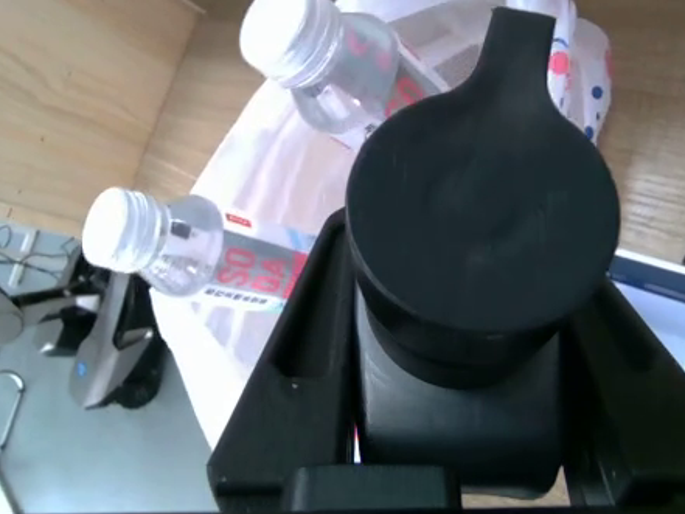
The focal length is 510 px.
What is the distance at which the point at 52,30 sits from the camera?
1.837 feet

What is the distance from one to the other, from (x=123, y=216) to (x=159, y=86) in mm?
472

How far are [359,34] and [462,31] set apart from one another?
18.0 cm

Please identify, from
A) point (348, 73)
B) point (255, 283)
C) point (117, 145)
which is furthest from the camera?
point (117, 145)

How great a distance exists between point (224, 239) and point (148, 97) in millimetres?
460

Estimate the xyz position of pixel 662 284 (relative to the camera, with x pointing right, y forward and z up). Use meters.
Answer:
(0.177, 0.262, -0.016)

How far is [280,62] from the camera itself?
8.14 inches

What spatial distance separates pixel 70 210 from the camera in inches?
25.14

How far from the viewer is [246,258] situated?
0.289 metres

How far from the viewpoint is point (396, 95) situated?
0.228 metres

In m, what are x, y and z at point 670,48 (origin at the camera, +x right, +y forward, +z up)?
(0.197, 0.281, 0.126)

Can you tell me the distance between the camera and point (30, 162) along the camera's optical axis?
595 mm

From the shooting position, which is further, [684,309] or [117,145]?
[117,145]

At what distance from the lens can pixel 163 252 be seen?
0.268 meters

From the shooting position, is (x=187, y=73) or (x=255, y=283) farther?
(x=187, y=73)

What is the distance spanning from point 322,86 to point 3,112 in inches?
19.53

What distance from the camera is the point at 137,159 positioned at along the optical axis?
68.2 cm

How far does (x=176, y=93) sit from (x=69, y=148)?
0.471 feet

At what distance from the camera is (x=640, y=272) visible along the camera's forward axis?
27.0cm

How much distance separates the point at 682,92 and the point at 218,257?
28.1 centimetres

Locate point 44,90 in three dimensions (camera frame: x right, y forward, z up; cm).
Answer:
(-32.3, 57.9, 18.2)

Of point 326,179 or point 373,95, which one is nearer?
point 373,95

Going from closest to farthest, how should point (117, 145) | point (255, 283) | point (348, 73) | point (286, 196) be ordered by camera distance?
point (348, 73) → point (255, 283) → point (286, 196) → point (117, 145)
